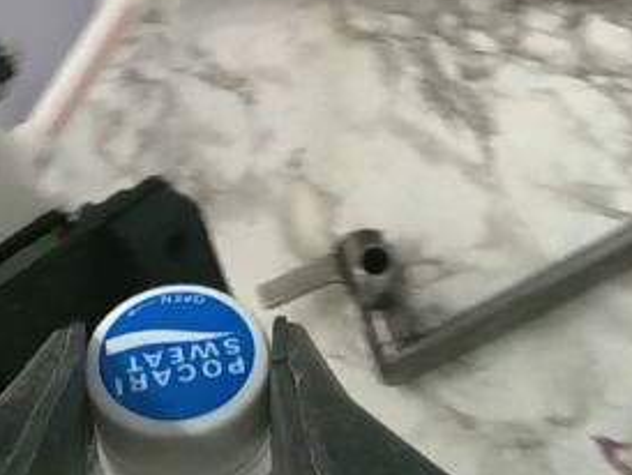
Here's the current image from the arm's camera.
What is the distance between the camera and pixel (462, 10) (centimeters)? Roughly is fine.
Looks like 55 centimeters.
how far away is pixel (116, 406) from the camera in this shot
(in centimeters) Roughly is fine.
The camera is 12 centimeters from pixel (116, 406).
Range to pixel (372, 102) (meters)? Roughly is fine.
That's 0.57 meters.
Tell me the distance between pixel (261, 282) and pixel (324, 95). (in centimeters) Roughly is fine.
It comes to 13 centimeters.
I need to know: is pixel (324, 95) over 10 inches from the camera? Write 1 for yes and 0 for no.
1
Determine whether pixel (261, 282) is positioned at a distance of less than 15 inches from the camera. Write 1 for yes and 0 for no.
0
